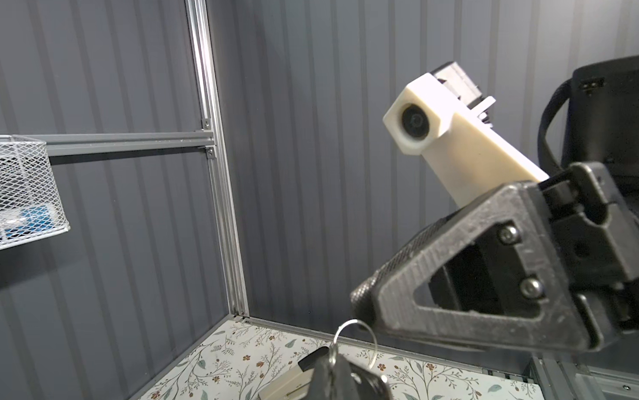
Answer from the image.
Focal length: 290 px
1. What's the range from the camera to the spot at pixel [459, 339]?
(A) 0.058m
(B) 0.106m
B
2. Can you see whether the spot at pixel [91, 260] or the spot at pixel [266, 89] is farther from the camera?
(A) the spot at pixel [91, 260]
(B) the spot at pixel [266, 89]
B
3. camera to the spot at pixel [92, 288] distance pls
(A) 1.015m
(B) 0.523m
B
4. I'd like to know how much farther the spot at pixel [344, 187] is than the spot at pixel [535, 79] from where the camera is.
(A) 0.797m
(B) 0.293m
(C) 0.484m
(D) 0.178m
D
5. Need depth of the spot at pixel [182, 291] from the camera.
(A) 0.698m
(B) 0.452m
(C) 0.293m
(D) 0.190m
A
